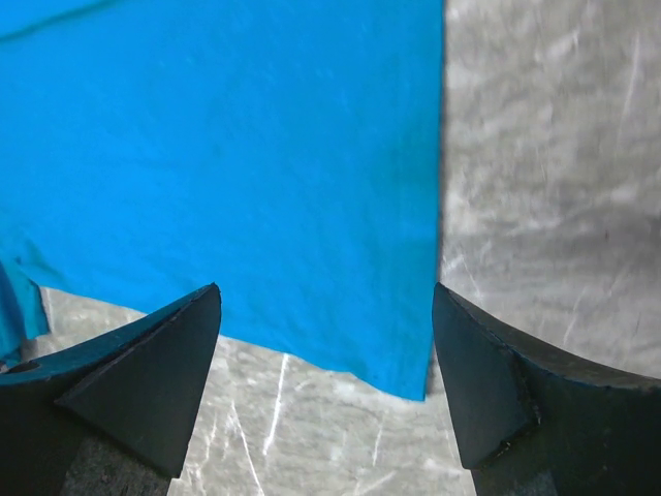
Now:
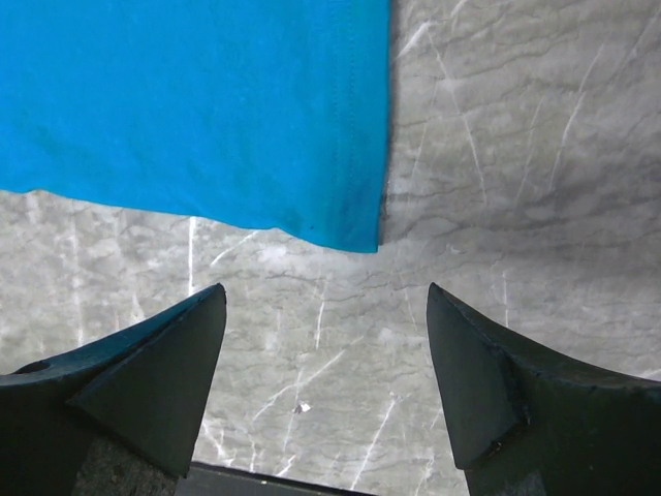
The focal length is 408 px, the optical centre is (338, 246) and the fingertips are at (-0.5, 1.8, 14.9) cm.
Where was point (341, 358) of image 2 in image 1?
[392, 477]
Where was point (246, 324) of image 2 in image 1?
[318, 438]
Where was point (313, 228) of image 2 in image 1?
[376, 378]
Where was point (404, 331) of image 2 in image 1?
[445, 463]
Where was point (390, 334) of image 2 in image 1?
[434, 464]
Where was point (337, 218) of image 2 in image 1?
[395, 372]
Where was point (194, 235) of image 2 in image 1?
[286, 365]
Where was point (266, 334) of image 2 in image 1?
[334, 448]
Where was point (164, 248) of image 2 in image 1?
[262, 371]
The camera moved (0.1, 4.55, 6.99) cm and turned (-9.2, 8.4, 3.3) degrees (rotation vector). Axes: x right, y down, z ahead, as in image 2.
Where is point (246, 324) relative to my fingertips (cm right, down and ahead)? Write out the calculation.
In image 1: (318, 438)
Lens distortion: small
Corrected for the turn = (318, 438) rotated by (9.2, -8.4, -3.3) degrees = (269, 368)
Disparity in y = 368 - 324 = 44 px
Pixels from centre = 368 - 246 = 122 px
Depth = (focal length × move down - pixels from centre × move ahead) / disparity = (408 × 4.55 - 122 × 6.99) / 44 = (1856.4 - 852.78) / 44 = 1003.62 / 44 = 22.8 cm
Right of the camera = (x - centre x) × depth / focal length = (246 - 338) × 22.8 / 408 = -5.1 cm
Down from the camera = (y - centre y) × depth / focal length = (324 - 246) × 22.8 / 408 = 4.4 cm
Offset = (right, down, depth) - fingertips = (-5.1, 4.4, 22.8) - (-0.5, 1.8, 14.9) = (-4.6, 2.6, 7.9) cm
Would closing now pinch that exact spot? no
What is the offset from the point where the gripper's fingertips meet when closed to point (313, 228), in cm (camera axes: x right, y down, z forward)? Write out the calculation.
In image 1: (376, 378)
Lens distortion: small
Corrected for the turn = (376, 378) rotated by (9.2, -8.4, -3.3) degrees = (321, 308)
Disparity in y = 308 - 228 = 80 px
Pixels from centre = 308 - 246 = 62 px
Depth = (focal length × move down - pixels from centre × move ahead) / disparity = (408 × 4.55 - 62 × 6.99) / 80 = (1856.4 - 433.38) / 80 = 1423.02 / 80 = 17.8 cm
Right of the camera = (x - centre x) × depth / focal length = (313 - 338) × 17.8 / 408 = -1.1 cm
Down from the camera = (y - centre y) × depth / focal length = (228 - 246) × 17.8 / 408 = -0.8 cm
Offset = (right, down, depth) - fingertips = (-1.1, -0.8, 17.8) - (-0.5, 1.8, 14.9) = (-0.6, -2.6, 2.9) cm
Would closing now pinch that exact spot? no
